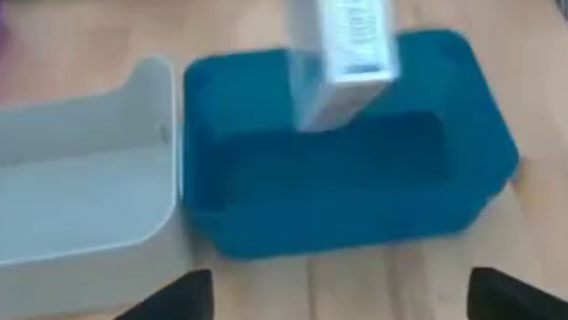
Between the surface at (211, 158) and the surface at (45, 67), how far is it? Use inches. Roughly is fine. Approximately 7 inches
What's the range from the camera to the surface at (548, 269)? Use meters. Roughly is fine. Approximately 0.33 meters
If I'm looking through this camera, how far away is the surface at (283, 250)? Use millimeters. Approximately 344 millimeters
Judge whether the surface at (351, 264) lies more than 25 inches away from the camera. No
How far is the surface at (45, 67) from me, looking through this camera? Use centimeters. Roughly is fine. Approximately 48 centimeters
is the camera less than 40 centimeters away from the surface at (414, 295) Yes
